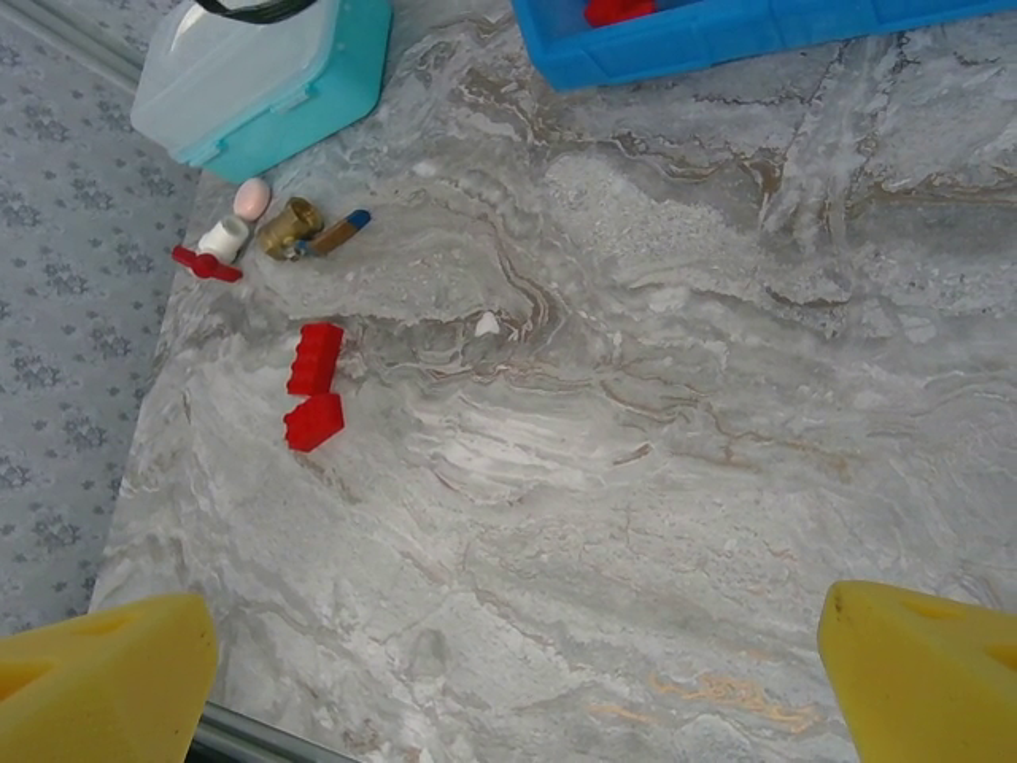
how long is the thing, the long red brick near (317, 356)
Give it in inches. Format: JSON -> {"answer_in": 2.5}
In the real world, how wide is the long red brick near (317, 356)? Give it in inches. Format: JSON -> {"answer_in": 1.4}
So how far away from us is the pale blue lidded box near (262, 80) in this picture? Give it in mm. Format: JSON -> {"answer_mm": 572}
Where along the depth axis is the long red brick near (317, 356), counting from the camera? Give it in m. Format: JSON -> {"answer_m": 0.513}
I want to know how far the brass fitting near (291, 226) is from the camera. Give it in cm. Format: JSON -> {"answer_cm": 58.3}
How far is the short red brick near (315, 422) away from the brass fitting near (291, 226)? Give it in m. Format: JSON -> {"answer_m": 0.205}
